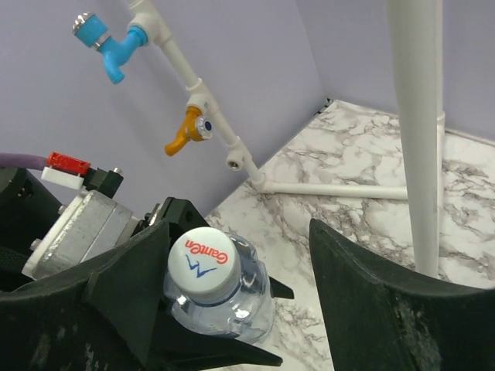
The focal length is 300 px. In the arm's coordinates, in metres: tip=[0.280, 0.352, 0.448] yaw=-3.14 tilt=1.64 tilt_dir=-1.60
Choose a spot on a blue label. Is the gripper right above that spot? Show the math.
Blue label: at (199, 273)
Spot straight below the gripper: (264, 262)
Error right in the image ~ -0.012 m
Error up in the image ~ -0.028 m
Image right, in the arm's axes = (cos(yaw), sin(yaw)) = (cos(-3.14), sin(-3.14)) = (-1.000, -0.002)
Image up, in the arm's axes = (-sin(yaw), cos(yaw)) = (0.002, -1.000)
Move = error right * image right + error up * image up = -0.012 * (-1.000, -0.002) + (-0.028) * (0.002, -1.000) = (0.012, 0.028) m
New position = tip + move = (0.280, 0.352) + (0.012, 0.028) = (0.292, 0.380) m
Length of the move = sqrt(0.012**2 + 0.028**2) = 0.030 m
Lined up (within 0.02 m)? 0.030 >= 0.02, so no
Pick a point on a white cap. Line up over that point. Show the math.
White cap: at (203, 256)
Spot straight below the gripper: (264, 262)
Error right in the image ~ -0.011 m
Error up in the image ~ -0.020 m
Image right, in the arm's axes = (cos(yaw), sin(yaw)) = (cos(-3.14), sin(-3.14)) = (-1.000, -0.002)
Image up, in the arm's axes = (-sin(yaw), cos(yaw)) = (0.002, -1.000)
Move = error right * image right + error up * image up = -0.011 * (-1.000, -0.002) + (-0.020) * (0.002, -1.000) = (0.011, 0.020) m
New position = tip + move = (0.280, 0.352) + (0.011, 0.020) = (0.291, 0.372) m
Length of the move = sqrt(0.011**2 + 0.020**2) = 0.023 m
Already lined up (within 0.02 m)? 0.023 >= 0.02, so no
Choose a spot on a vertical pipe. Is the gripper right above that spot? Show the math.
Vertical pipe: at (411, 18)
Spot straight below the gripper: (264, 262)
Error right in the image ~ 0.115 m
Error up in the image ~ 0.091 m
Image right, in the arm's axes = (cos(yaw), sin(yaw)) = (cos(-3.14), sin(-3.14)) = (-1.000, -0.002)
Image up, in the arm's axes = (-sin(yaw), cos(yaw)) = (0.002, -1.000)
Move = error right * image right + error up * image up = 0.115 * (-1.000, -0.002) + 0.091 * (0.002, -1.000) = (-0.115, -0.091) m
New position = tip + move = (0.280, 0.352) + (-0.115, -0.091) = (0.165, 0.261) m
Length of the move = sqrt((-0.115)**2 + (-0.091)**2) = 0.147 m
Lined up (within 0.02 m)? 0.147 >= 0.02, so no
